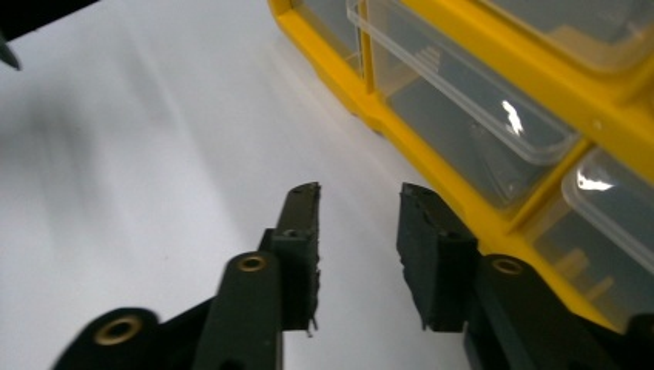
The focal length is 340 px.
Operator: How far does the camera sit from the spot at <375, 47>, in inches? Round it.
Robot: It's about 7 inches away.
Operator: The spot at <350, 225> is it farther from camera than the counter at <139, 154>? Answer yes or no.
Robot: No
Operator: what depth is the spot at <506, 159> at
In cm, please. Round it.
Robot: Somewhere near 15 centimeters.
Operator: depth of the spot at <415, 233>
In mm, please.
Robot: 92 millimeters.
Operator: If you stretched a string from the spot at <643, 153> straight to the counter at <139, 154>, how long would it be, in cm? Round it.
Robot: Straight line: 30 centimeters.
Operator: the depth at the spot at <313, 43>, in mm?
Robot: It's roughly 251 millimeters from the lens.
